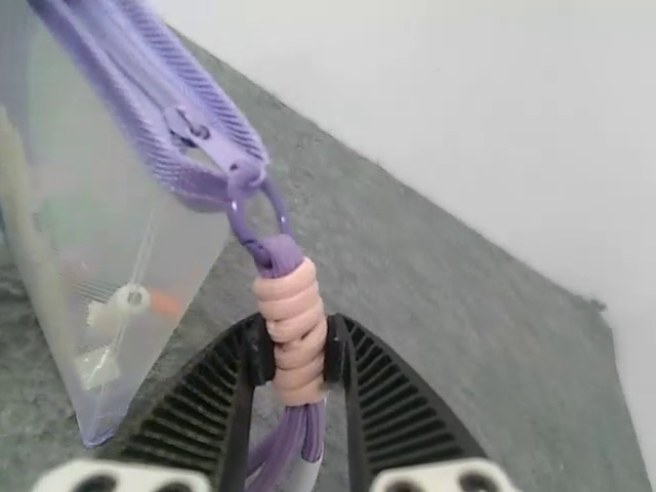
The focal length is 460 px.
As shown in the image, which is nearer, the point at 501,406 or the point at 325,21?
the point at 501,406

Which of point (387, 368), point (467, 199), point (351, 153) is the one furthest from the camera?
point (467, 199)

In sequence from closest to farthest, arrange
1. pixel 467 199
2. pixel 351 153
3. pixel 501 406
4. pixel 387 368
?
pixel 387 368 → pixel 501 406 → pixel 351 153 → pixel 467 199

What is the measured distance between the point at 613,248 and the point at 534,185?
15.8 centimetres

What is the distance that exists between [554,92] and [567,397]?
0.329m

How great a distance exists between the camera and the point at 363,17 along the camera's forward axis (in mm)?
480

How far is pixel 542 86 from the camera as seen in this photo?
0.502m

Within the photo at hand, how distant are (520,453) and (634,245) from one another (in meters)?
0.371

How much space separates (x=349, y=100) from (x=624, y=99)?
299mm

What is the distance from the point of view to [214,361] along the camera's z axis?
10.6cm

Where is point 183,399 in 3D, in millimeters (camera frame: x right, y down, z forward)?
(-31, 30, 92)

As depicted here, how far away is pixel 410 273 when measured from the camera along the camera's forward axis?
47.2 cm

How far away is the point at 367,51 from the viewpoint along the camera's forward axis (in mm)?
503

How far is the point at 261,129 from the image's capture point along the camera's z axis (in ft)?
1.563

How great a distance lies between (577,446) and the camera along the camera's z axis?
0.458 meters

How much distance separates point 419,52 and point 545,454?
16.42 inches

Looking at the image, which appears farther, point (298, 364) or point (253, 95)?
point (253, 95)

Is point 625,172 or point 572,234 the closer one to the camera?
point 625,172

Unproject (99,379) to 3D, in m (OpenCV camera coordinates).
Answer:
(-0.129, 0.072, 0.252)

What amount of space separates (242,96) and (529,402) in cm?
42.7

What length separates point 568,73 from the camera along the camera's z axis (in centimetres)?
48.9

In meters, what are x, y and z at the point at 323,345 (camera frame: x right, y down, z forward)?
(-0.004, 0.026, 0.120)

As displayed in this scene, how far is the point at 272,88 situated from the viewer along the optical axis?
537mm
